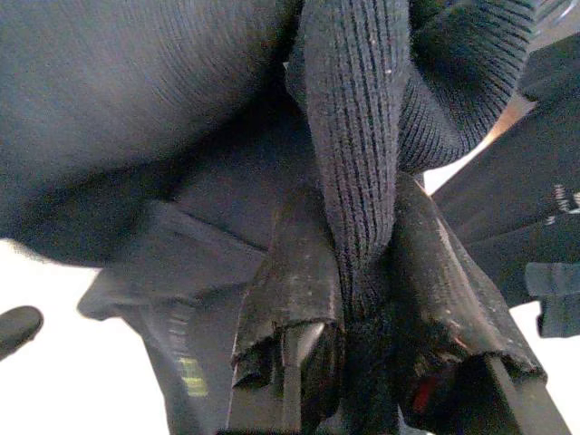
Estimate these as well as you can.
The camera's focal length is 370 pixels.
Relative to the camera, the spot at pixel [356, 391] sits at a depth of 6.7 cm.
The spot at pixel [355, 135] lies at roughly 5.9 cm from the camera.
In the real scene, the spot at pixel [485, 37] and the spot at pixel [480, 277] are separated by 4.8 cm, point to point.
